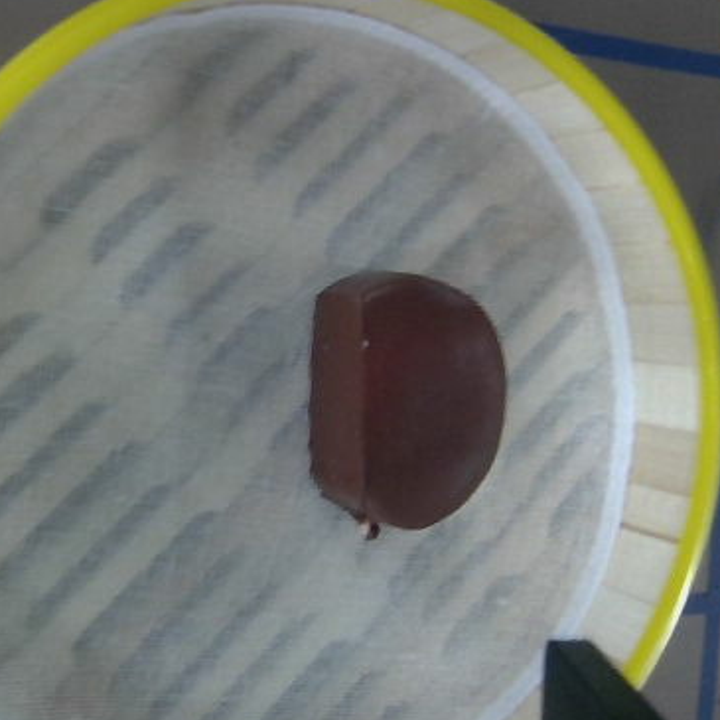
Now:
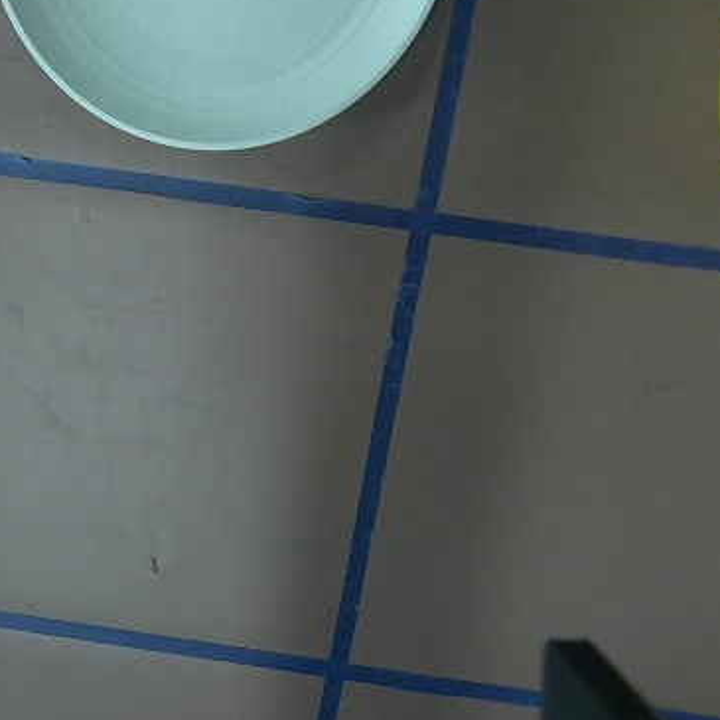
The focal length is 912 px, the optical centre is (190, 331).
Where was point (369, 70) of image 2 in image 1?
out of view
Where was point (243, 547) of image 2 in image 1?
out of view
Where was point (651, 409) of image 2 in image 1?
out of view
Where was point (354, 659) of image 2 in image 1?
out of view
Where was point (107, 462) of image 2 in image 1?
out of view
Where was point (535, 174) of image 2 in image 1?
out of view
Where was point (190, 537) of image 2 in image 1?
out of view
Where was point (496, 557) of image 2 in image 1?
out of view
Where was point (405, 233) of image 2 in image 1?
out of view
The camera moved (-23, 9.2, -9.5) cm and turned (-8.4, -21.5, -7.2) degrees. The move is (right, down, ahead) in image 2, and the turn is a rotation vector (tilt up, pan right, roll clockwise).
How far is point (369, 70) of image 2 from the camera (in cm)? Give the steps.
Same point in image 1: out of view, so can't triangulate
Estimated depth ≈ 39.4 cm
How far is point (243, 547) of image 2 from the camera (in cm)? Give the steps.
Same point in image 1: out of view, so can't triangulate
Estimated depth ≈ 47.1 cm
